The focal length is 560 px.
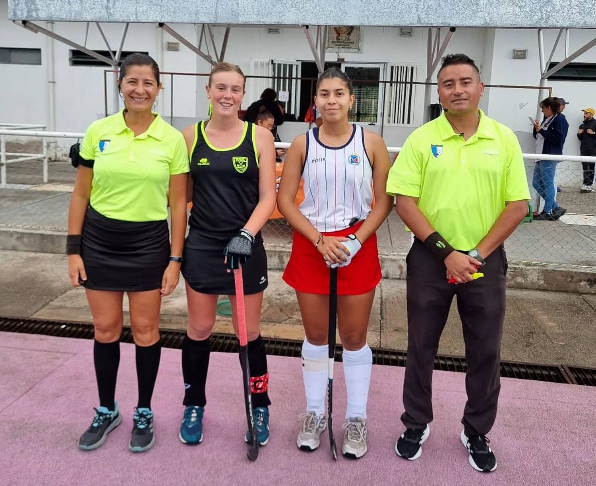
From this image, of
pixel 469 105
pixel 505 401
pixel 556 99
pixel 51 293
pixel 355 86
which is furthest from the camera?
pixel 355 86

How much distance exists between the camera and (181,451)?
2666mm

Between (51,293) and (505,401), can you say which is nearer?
(505,401)

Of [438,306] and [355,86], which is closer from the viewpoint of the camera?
[438,306]

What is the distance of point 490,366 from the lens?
8.45 feet

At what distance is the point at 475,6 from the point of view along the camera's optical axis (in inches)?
186

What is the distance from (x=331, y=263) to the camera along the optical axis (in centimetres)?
246

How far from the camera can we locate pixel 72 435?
9.10 ft

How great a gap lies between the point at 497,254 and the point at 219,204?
4.19 ft

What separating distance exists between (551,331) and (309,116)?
7254mm

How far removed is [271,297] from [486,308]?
2.68 m

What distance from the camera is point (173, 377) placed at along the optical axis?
135 inches

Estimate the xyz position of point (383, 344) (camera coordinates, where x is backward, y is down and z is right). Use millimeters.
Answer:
(-4059, 734, 618)

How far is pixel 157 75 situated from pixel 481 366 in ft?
6.58

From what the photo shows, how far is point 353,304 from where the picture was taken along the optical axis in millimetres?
2623

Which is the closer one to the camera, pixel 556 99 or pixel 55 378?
pixel 55 378

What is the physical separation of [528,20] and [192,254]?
372 cm

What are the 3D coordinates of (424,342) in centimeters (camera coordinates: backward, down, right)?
(-263, 47, 60)

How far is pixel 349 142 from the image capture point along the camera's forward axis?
2.58 m

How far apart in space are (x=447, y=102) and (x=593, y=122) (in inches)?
370

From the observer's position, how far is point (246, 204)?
8.51ft

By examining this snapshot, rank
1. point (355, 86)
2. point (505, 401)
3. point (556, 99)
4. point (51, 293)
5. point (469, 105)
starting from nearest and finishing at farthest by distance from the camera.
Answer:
point (469, 105) < point (505, 401) < point (51, 293) < point (556, 99) < point (355, 86)

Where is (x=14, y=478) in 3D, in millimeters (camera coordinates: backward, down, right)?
(-2418, 1016, -1224)
